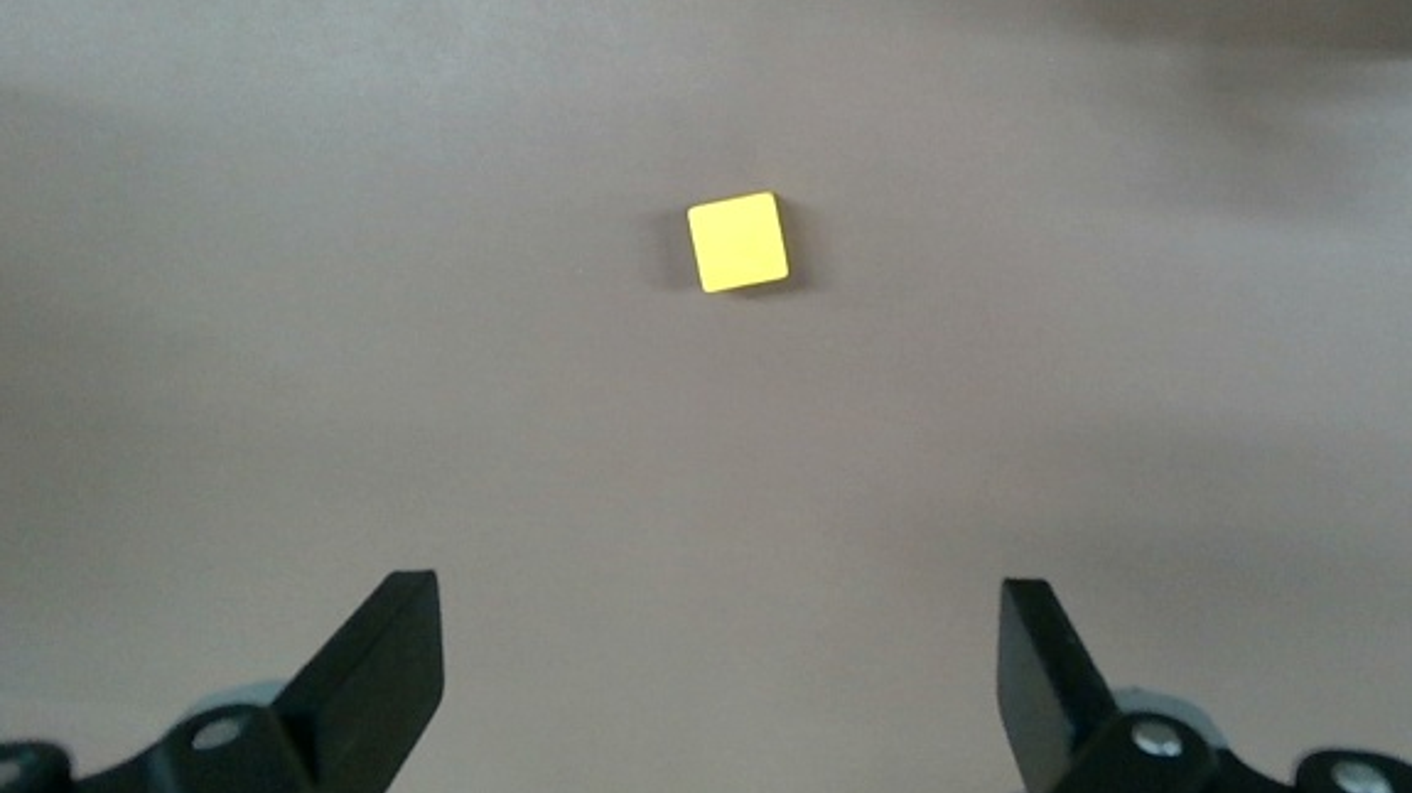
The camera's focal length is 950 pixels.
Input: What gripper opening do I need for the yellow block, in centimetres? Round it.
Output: Roughly 5 centimeters
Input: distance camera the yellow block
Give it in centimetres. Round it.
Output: Roughly 54 centimeters
